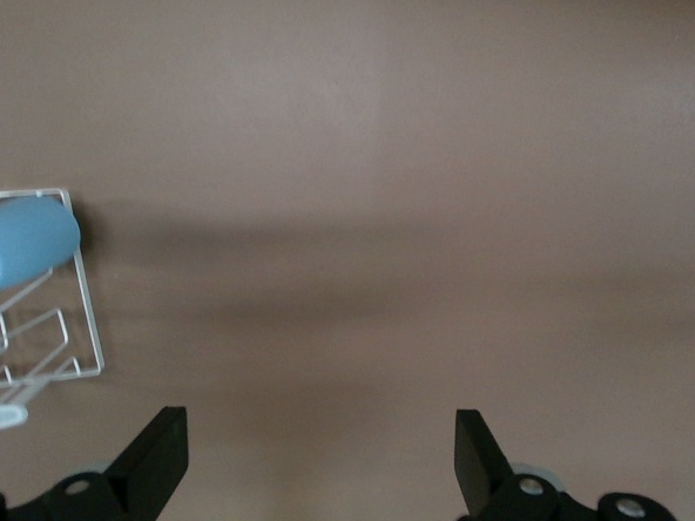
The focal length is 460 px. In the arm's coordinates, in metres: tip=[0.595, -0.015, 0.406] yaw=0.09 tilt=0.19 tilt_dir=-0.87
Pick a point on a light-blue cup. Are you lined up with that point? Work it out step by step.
Light-blue cup: pixel (26, 236)
Going straight down, the gripper lands at: (305, 215)
Error right in the picture ≈ -0.263 m
Error up in the picture ≈ 0.010 m (as if seen from straight overhead; perspective puts the point's pixel below the landing spot)
Picture right, in the arm's axes = (cos(yaw), sin(yaw)) = (cos(0.09), sin(0.09)) = (0.996, 0.090)
Picture up, in the arm's axes = (-sin(yaw), cos(yaw)) = (-0.090, 0.996)
Move = error right × picture right + error up × picture up = -0.263 × (0.996, 0.090) + 0.010 × (-0.090, 0.996) = (-0.263, -0.014) m
Goal = tip + move = (0.595, -0.015) + (-0.263, -0.014) = (0.332, -0.029) m
Distance to move = √((-0.263)² + (-0.014)²) = 0.263 m
Lined up (within 0.02 m)? 0.263 ≥ 0.02, so no
